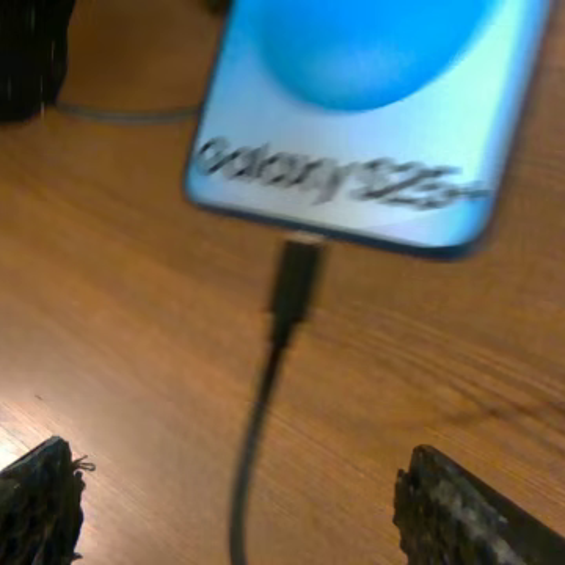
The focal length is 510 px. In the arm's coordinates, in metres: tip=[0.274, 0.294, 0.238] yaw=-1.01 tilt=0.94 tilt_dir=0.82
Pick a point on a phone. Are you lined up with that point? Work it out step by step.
Phone: pixel (368, 88)
Spot straight below the gripper: (379, 516)
Offset right in the picture ≈ 0.032 m, ignoring height (the point only appears left of the landing spot because of the viewpoint)
Offset up in the picture ≈ 0.077 m
Picture right, in the arm's axes = (cos(yaw), sin(yaw)) = (cos(-1.01), sin(-1.01)) = (0.532, -0.847)
Picture up, in the arm's axes = (-sin(yaw), cos(yaw)) = (0.847, 0.532)
Move = offset right · picture right + offset up · picture up = 0.032 · (0.532, -0.847) + 0.077 · (0.847, 0.532) = (0.082, 0.014) m
Goal = tip + move = (0.274, 0.294) + (0.082, 0.014) = (0.356, 0.308) m
Length of the move = √(0.082² + 0.014²) = 0.083 m
Lined up (within 0.02 m)? 0.083 ≥ 0.02, so no
